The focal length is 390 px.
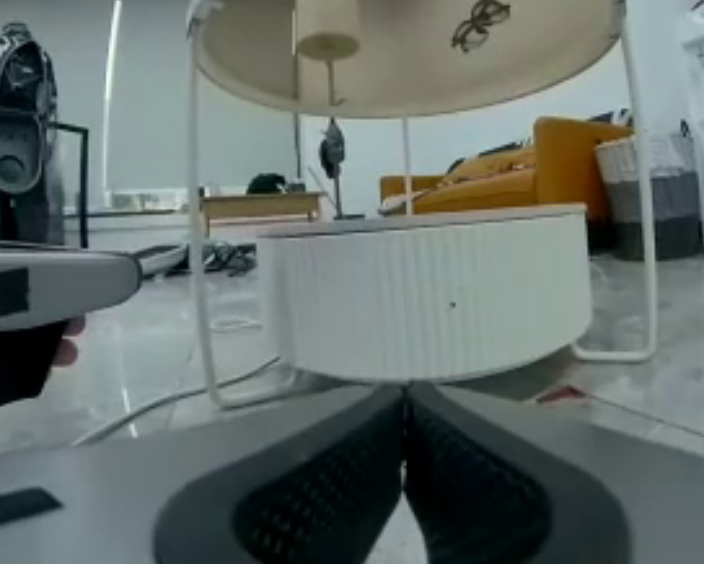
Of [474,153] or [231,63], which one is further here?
[474,153]

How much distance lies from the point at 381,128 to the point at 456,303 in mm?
3497

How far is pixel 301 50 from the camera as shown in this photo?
489mm

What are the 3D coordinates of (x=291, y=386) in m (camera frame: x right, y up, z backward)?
(-0.076, -0.131, -0.499)

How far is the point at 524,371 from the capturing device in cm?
44.1

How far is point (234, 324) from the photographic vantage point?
869mm

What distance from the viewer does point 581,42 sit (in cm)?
42.1

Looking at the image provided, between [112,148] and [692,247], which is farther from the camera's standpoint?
[112,148]

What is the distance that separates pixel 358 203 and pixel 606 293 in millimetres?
2935

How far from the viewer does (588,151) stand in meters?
1.234

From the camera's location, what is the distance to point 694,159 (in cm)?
95.4

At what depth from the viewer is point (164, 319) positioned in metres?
0.951

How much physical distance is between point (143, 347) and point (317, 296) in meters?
0.503

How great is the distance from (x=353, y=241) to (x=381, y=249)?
0.085ft

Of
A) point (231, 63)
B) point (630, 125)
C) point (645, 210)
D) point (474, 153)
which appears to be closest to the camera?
point (645, 210)

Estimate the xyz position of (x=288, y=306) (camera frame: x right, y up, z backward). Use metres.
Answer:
(-0.063, -0.025, -0.397)

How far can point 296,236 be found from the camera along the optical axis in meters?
0.375

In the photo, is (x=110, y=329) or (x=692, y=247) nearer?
(x=110, y=329)

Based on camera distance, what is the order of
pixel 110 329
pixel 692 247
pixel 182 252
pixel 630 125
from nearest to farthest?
pixel 110 329, pixel 692 247, pixel 630 125, pixel 182 252

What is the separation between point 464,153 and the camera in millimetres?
2743

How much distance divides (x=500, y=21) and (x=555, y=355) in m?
0.451

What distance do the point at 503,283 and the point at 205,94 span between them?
369.6 cm

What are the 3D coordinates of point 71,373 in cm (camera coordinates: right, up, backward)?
(-42.9, -15.5, -55.8)
